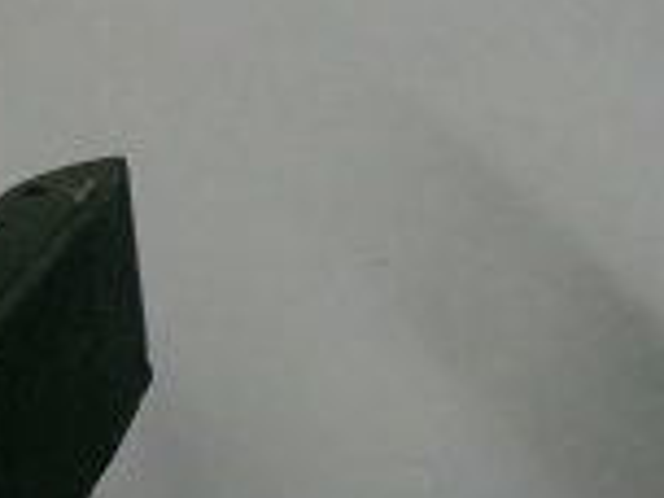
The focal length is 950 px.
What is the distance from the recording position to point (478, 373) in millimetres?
140

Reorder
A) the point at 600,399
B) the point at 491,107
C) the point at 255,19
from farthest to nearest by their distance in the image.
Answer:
the point at 255,19 → the point at 491,107 → the point at 600,399

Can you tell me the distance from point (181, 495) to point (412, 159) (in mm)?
64

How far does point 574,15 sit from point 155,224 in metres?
0.080

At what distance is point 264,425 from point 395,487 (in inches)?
0.90

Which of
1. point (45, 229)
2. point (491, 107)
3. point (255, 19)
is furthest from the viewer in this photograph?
point (255, 19)

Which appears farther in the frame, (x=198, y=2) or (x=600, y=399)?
(x=198, y=2)

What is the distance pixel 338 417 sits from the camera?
144 millimetres

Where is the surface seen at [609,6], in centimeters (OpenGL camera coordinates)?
(4.7, 4.1, -15.7)

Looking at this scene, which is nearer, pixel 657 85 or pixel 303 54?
pixel 657 85

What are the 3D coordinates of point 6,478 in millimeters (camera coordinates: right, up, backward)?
(-24, -17, -74)

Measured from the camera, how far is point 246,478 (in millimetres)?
145

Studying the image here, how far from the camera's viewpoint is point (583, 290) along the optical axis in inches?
5.53

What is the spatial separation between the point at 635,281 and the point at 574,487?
1.24 inches

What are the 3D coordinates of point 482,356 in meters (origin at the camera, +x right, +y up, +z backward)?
(0.023, -0.016, -0.141)

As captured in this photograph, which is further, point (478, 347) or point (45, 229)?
point (478, 347)

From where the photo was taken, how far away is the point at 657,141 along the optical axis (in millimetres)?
145

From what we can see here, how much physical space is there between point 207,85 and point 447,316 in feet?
0.209

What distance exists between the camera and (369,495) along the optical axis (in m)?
0.139

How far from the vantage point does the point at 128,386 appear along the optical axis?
0.331 ft

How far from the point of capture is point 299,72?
169mm

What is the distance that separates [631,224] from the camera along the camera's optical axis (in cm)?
14.2
